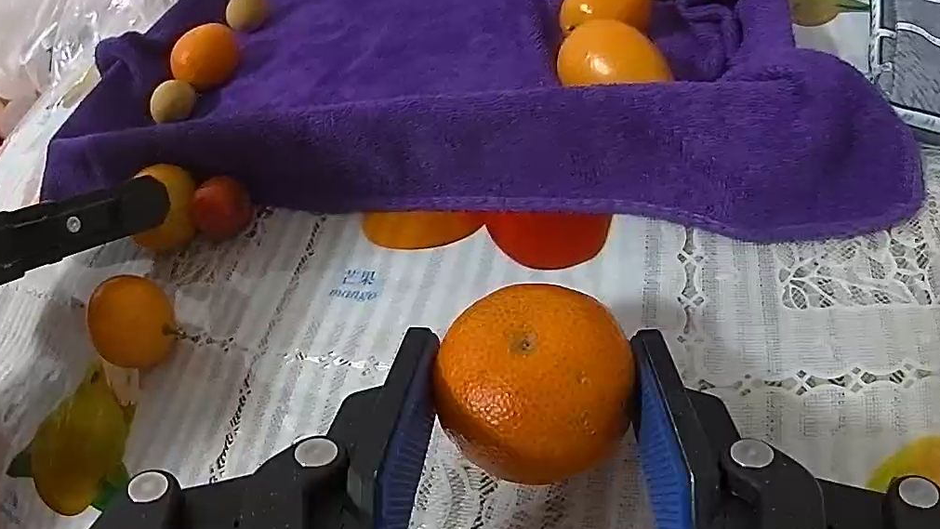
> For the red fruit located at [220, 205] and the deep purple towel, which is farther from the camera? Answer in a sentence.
The deep purple towel is further away.
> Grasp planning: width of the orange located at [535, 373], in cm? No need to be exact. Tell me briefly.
Maybe 4cm.
